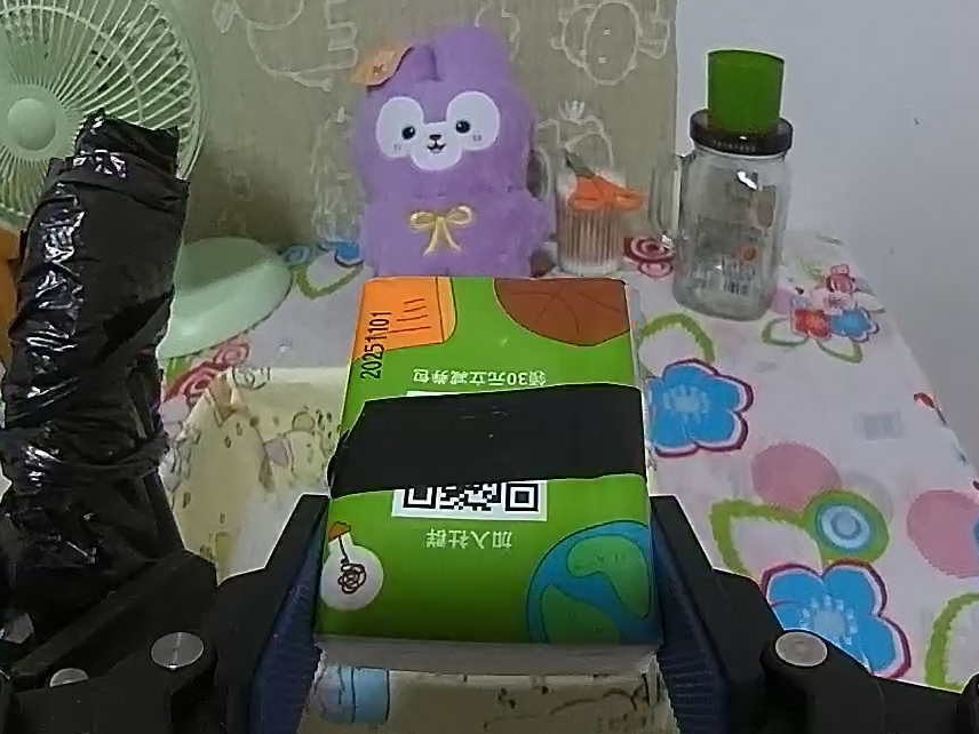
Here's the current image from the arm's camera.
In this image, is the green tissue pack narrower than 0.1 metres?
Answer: Yep.
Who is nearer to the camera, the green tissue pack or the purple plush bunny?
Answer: I'd say the green tissue pack.
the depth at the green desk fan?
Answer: That's 0.33 metres.
